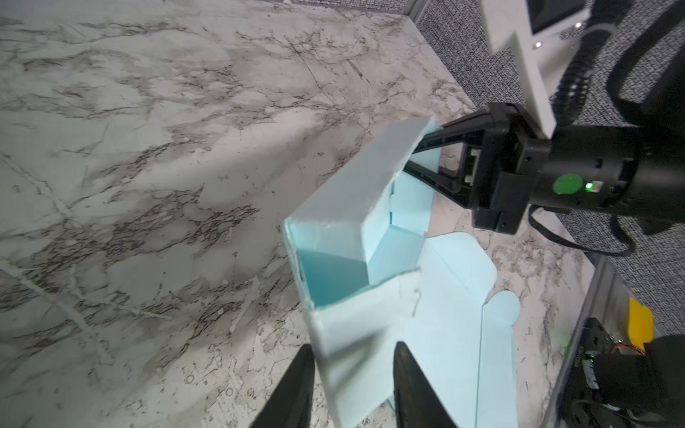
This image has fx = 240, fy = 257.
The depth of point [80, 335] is 16.9 centimeters.
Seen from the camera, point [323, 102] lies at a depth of 36.0 centimeters.
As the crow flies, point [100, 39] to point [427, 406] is 41.6 centimeters.
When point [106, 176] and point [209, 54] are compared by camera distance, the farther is point [209, 54].
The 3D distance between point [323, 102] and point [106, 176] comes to 26.4 centimeters.
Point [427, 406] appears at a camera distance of 6.4 centimeters.
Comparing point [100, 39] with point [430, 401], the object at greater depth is point [100, 39].
